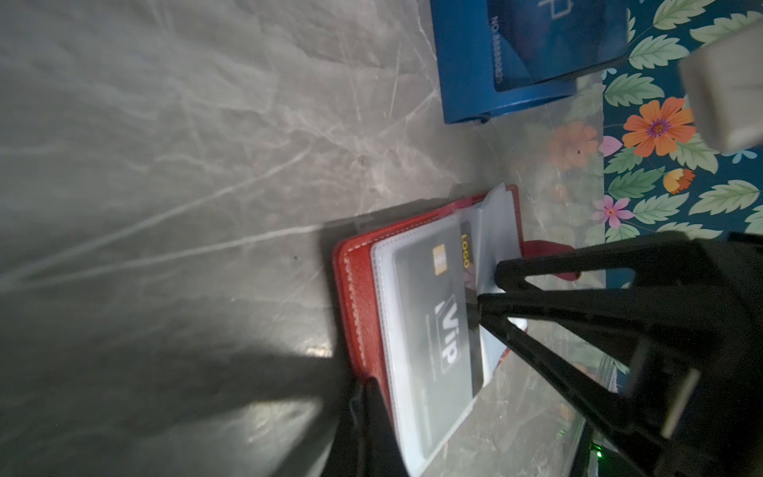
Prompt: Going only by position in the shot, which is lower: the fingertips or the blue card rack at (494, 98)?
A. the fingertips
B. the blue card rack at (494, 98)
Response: A

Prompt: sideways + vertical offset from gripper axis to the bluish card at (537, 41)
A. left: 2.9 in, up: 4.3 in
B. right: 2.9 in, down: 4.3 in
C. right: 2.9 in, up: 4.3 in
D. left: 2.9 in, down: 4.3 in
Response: C

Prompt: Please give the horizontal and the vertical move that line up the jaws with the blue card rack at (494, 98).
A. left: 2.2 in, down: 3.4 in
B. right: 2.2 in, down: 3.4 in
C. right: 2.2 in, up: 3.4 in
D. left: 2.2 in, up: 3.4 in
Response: C

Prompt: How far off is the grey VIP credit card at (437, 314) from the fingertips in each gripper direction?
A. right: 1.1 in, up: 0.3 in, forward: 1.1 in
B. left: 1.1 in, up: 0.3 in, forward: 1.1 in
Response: A

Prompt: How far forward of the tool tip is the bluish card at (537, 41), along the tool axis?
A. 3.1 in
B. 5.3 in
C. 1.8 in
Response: A

